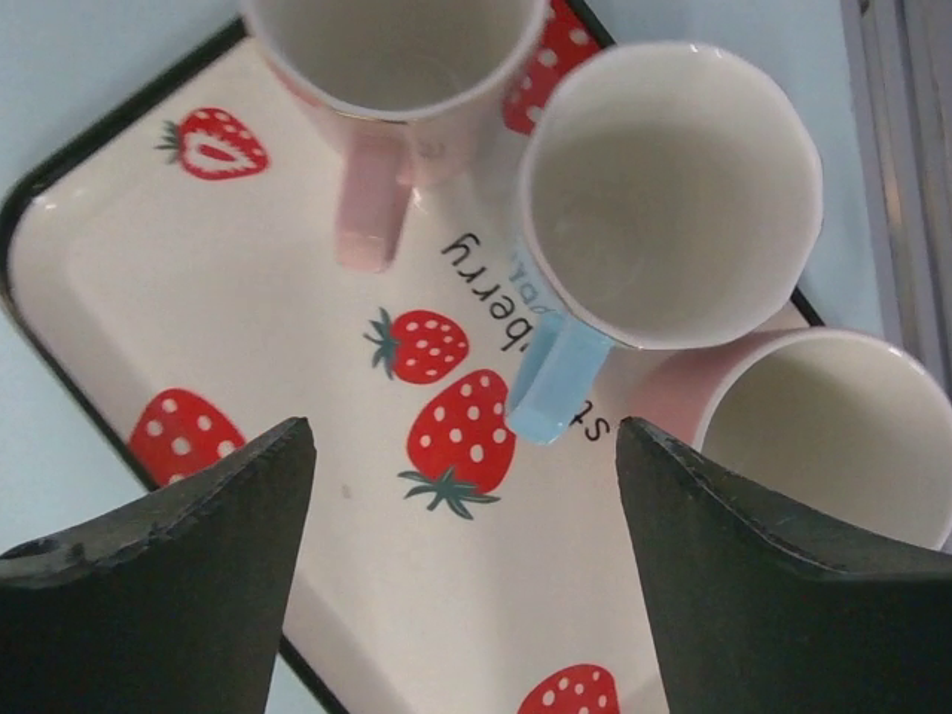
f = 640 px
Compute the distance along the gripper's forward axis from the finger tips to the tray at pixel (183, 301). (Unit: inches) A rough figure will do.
4 inches
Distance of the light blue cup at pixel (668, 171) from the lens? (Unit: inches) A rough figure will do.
8 inches
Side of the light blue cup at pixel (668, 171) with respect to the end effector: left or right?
right
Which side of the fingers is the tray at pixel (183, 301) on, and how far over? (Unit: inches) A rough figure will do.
5 inches left
